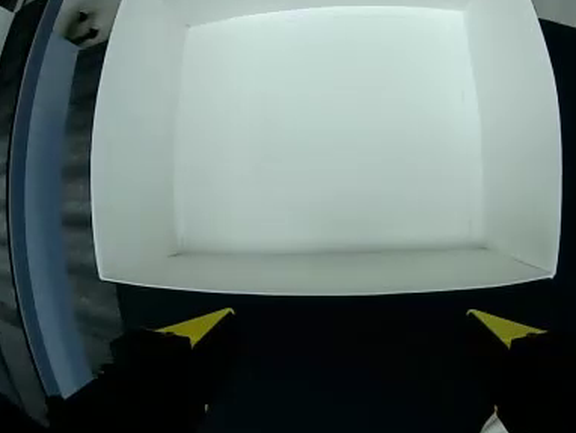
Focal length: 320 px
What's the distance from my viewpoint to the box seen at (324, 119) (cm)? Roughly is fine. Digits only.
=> 34
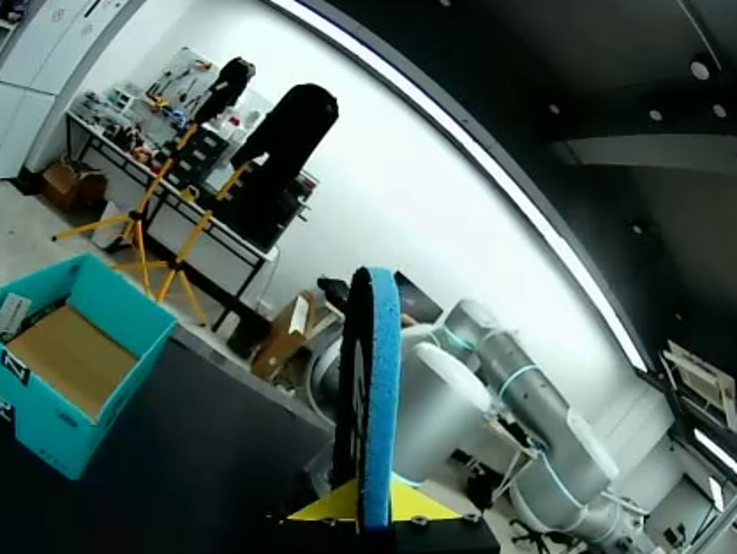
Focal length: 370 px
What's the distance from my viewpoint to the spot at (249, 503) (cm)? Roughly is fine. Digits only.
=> 62
